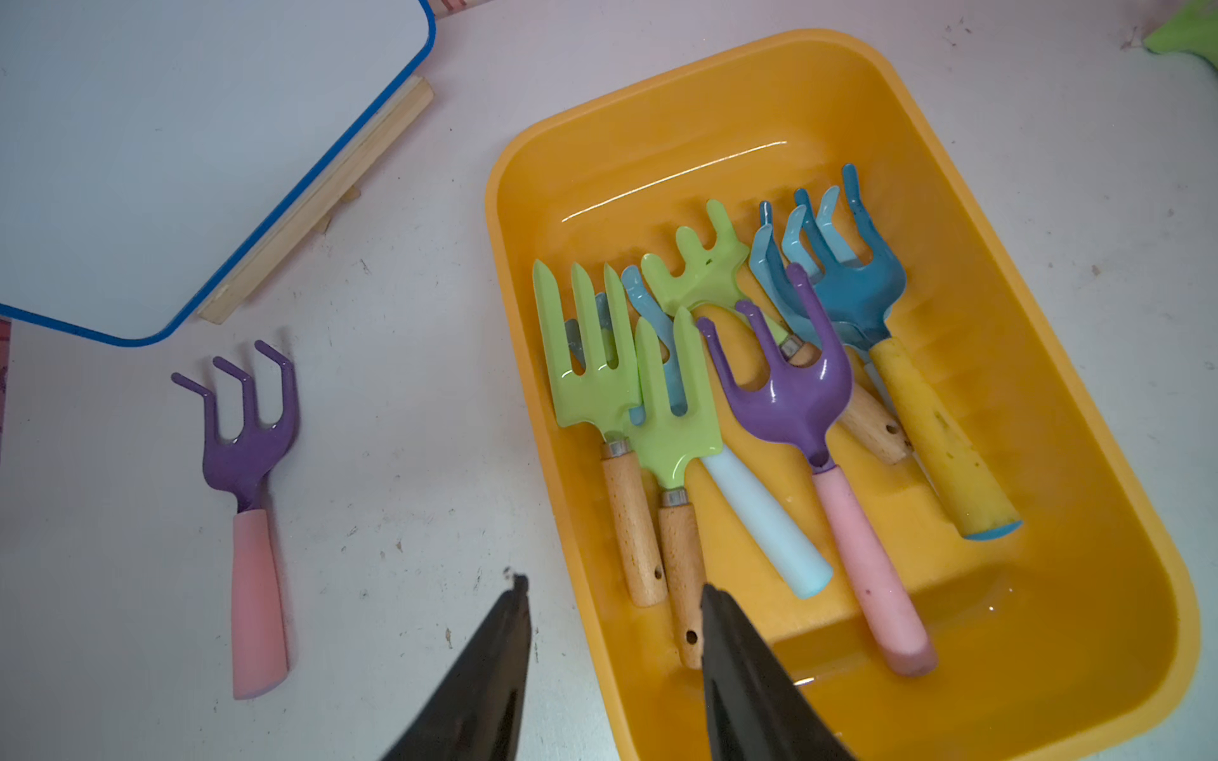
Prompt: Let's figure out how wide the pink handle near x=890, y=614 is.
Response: about 2.3 cm

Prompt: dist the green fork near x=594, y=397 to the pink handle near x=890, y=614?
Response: about 18.6 cm

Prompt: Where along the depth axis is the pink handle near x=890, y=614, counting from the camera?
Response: about 21.7 cm

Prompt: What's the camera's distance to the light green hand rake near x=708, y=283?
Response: about 28.3 cm

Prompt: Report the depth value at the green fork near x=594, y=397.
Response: about 24.8 cm

